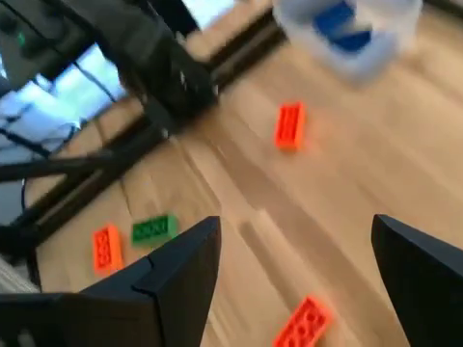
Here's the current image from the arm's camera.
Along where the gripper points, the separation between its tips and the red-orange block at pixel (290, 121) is 33.8 centimeters.
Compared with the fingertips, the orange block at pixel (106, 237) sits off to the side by 25.5 centimeters to the left.
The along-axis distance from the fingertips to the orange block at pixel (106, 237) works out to 30.3 centimeters.
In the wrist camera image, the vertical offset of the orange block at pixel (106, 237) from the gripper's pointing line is 19.5 centimeters down.
